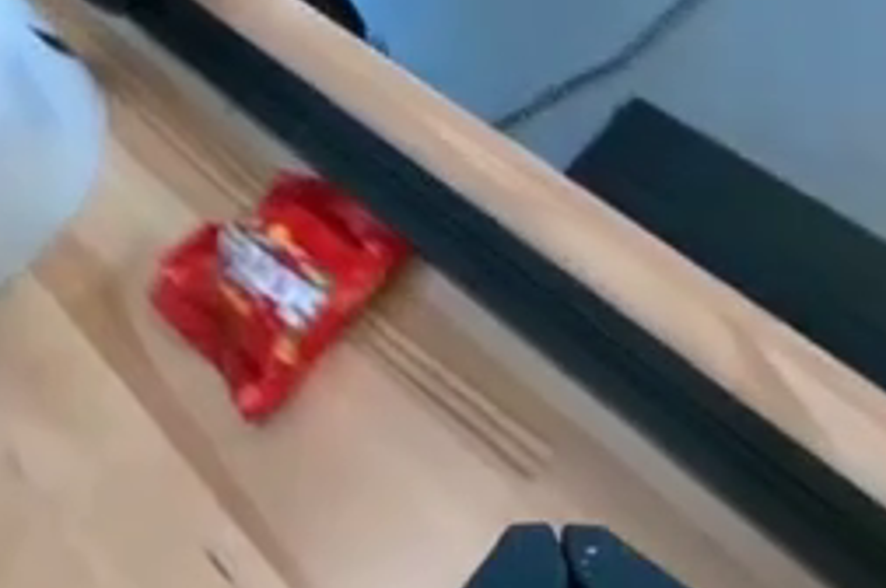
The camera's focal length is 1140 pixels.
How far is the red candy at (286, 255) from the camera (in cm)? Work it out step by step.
Real span ~ 6.7 cm
Endpoints: (204, 354), (339, 194)
Span in pixels = sqrt((339 - 204)**2 + (354 - 194)**2) = 209 px
Distance from the camera = focal length * real span / span in pixels = 1140 * 6.7 / 209 = 36.5 cm
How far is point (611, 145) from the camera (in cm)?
78.1
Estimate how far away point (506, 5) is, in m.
1.60
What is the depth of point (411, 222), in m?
0.34
